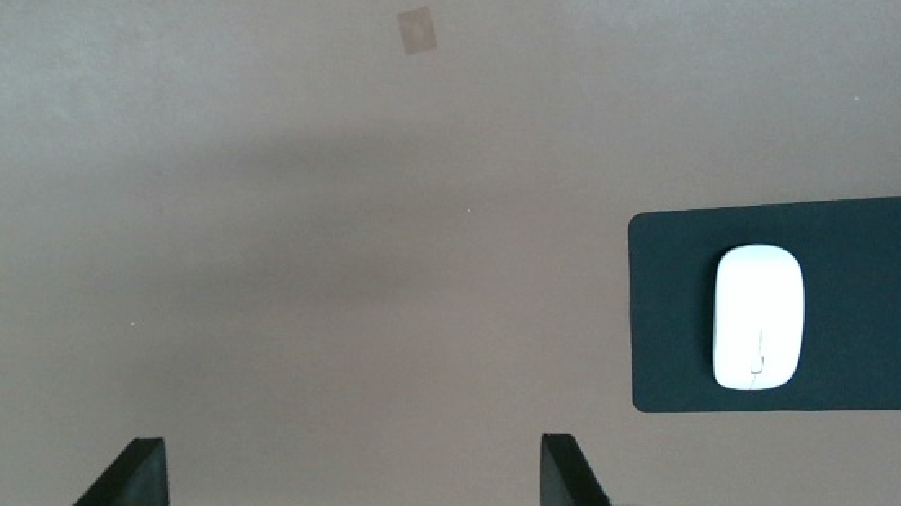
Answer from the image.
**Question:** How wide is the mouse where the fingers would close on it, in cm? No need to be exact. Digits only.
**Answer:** 6

